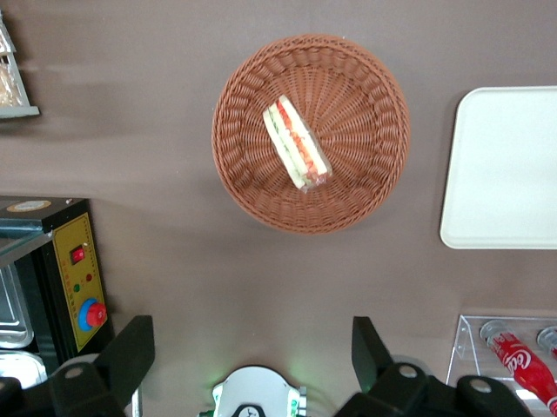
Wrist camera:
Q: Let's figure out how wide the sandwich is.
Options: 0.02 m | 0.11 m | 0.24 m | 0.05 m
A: 0.05 m
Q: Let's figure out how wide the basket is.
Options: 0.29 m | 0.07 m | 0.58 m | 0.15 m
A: 0.29 m
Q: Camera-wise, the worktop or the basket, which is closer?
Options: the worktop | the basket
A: the basket
